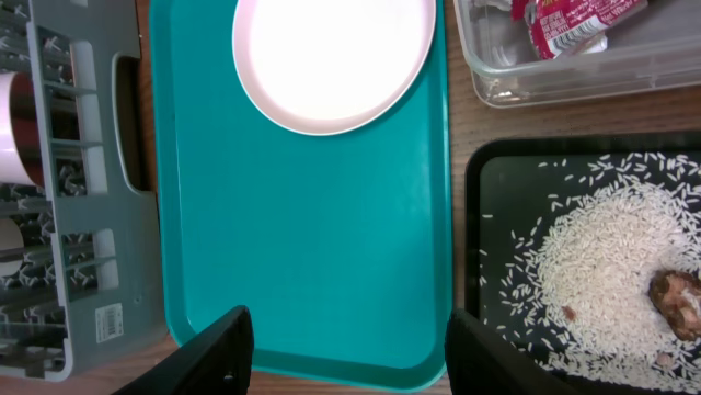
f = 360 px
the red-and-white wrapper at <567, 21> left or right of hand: right
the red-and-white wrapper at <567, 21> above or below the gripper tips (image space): above
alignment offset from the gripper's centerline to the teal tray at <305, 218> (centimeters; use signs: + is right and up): -4, -9
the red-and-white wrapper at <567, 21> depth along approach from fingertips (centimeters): 17
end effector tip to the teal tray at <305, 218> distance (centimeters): 25
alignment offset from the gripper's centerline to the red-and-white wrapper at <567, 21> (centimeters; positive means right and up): 13, 8
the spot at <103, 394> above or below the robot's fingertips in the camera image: below
